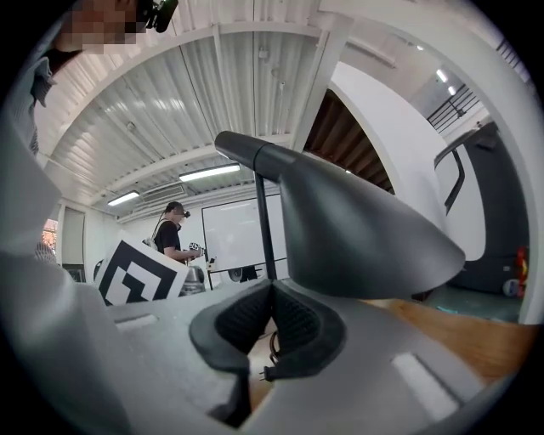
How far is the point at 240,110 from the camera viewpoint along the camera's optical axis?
1.523 metres

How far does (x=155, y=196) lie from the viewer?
2534mm

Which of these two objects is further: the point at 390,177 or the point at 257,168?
the point at 390,177

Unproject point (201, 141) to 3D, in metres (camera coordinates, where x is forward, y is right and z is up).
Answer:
(1.889, -1.249, 1.311)

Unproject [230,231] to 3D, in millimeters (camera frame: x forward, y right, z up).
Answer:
(1655, -567, -204)

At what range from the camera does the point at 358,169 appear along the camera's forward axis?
2.363 metres

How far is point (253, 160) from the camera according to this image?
150mm

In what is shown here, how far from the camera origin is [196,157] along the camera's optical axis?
196.4cm

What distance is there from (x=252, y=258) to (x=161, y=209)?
3.204 m

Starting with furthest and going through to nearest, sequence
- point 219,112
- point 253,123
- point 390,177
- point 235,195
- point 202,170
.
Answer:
1. point 235,195
2. point 202,170
3. point 253,123
4. point 219,112
5. point 390,177

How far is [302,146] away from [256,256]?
6.947 feet

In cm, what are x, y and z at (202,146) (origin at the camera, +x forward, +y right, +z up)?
(199.9, -128.6, 127.3)

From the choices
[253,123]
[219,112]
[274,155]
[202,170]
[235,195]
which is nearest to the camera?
[274,155]

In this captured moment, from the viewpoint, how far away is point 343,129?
178.9 cm

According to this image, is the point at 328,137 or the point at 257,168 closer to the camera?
the point at 257,168

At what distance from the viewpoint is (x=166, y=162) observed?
188.3cm

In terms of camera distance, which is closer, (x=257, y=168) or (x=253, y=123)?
(x=257, y=168)

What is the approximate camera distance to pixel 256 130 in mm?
1984

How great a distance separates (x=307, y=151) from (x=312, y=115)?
880 millimetres

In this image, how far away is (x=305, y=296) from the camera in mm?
81

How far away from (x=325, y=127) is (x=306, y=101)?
70.7 centimetres

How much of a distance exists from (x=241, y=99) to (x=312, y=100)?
954 mm

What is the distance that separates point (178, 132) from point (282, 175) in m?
2.440
